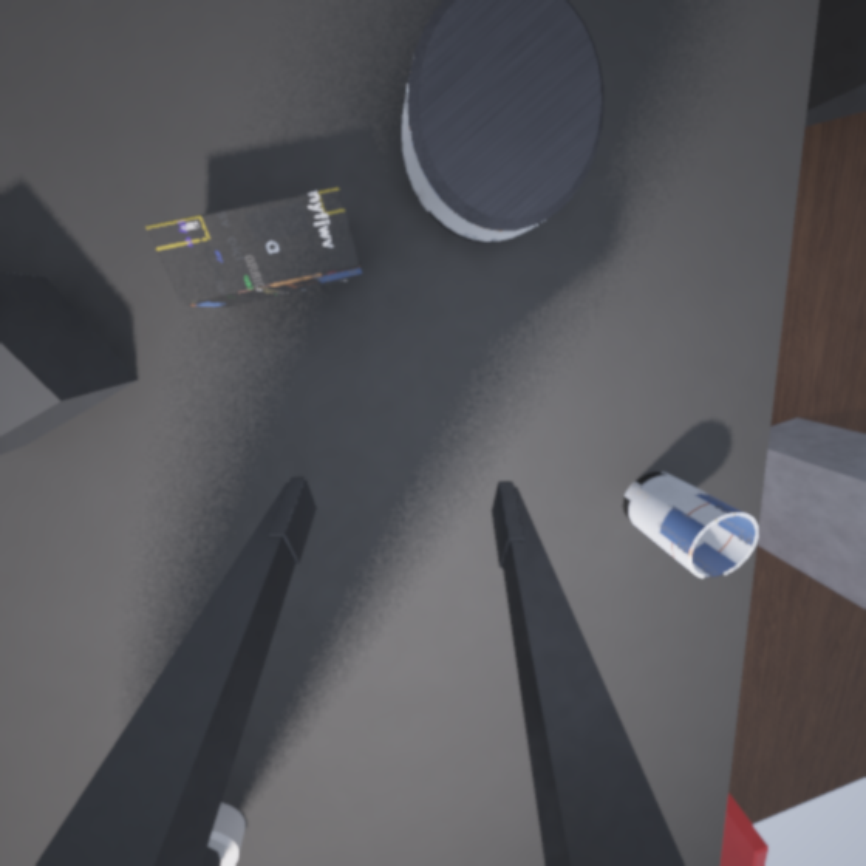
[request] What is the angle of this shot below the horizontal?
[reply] 69°
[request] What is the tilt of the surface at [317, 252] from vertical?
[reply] 90°
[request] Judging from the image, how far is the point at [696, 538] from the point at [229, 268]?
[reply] 27 centimetres
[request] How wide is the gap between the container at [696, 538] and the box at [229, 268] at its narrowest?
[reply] 23 centimetres
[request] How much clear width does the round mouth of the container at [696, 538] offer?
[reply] 4 centimetres
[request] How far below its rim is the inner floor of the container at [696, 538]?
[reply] 5 centimetres
